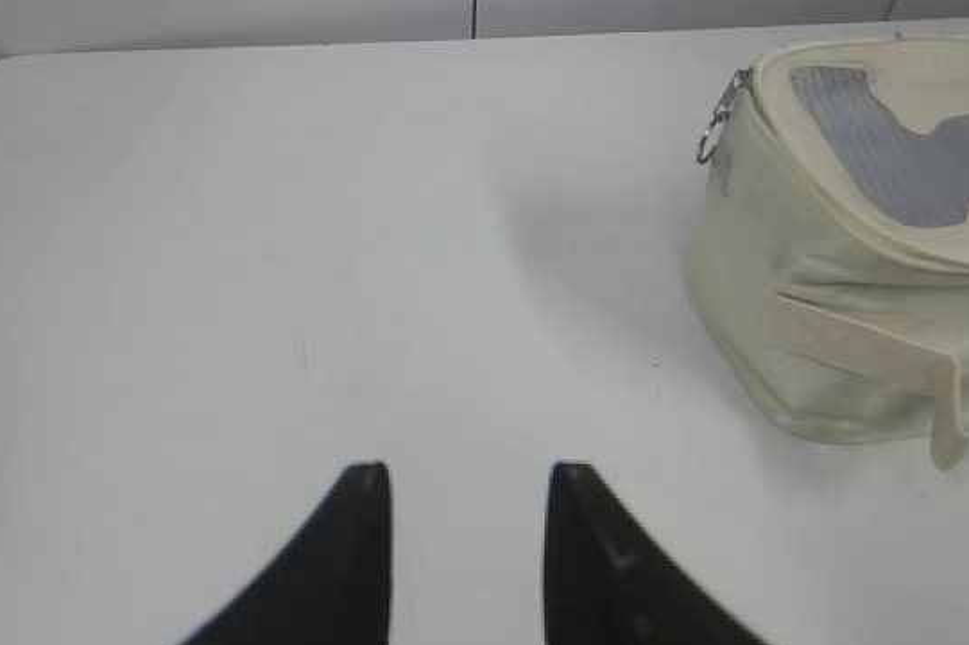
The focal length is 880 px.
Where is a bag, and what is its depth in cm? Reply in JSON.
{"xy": [851, 294], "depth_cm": 38.5}
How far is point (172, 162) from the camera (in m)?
0.62
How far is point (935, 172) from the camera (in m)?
0.39
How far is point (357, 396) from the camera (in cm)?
47.0
